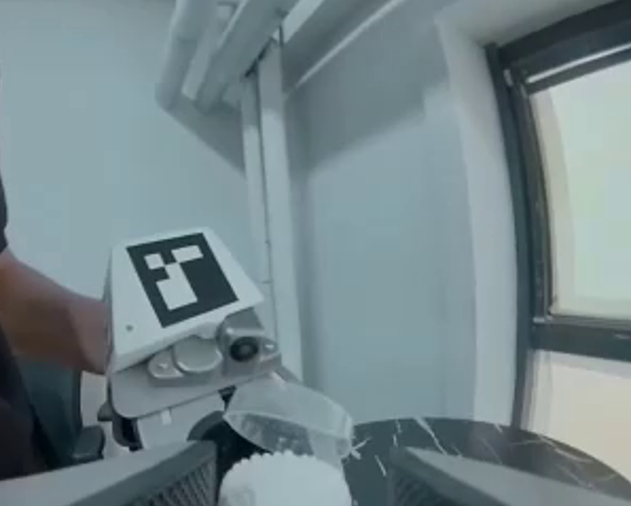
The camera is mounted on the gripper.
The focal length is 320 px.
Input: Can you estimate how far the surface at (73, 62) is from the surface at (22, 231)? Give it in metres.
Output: Around 0.833 m, point to point.
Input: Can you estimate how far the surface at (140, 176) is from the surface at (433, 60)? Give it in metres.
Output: Around 1.266 m, point to point.
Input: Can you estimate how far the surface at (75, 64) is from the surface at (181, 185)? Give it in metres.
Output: Around 0.801 m, point to point.
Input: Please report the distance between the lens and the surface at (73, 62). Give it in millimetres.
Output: It's 1187 mm away.
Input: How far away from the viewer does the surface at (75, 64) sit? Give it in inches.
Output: I'd estimate 47.0 in.
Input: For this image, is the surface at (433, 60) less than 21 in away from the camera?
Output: no
